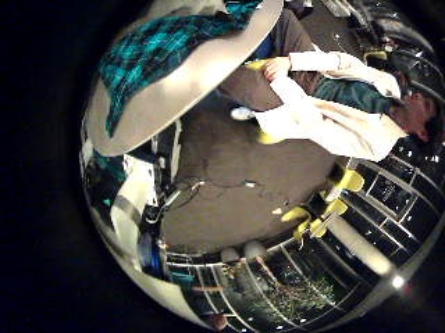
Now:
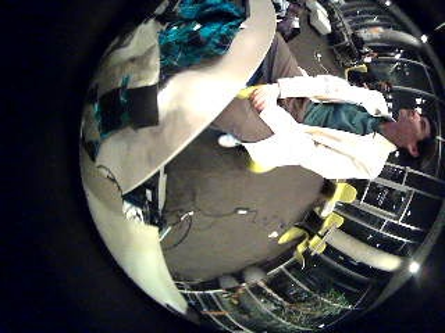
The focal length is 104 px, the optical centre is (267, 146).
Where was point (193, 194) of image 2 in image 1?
[205, 164]
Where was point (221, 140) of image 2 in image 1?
[234, 113]
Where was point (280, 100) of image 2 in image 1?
[291, 73]
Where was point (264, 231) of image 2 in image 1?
[269, 206]
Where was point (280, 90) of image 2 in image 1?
[291, 63]
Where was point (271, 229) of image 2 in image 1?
[276, 206]
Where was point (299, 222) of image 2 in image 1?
[304, 203]
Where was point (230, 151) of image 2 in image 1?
[242, 124]
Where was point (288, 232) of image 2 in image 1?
[292, 211]
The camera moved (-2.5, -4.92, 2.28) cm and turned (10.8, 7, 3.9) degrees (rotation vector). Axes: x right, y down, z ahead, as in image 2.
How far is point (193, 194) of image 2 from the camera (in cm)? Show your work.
Match in image 1: (205, 164)
Lens distortion: too large to triangulate
Depth by eye ≈ 79.0 cm
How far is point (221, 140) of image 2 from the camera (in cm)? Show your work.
Match in image 1: (234, 113)
Lens distortion: small
Without the rotation = (234, 113) rotated by (-10.8, -7, -3.9) degrees = (219, 135)
Parallax in y = 135 − 140 = -5 px, too small to triangulate
Depth by eye ≈ 78.2 cm
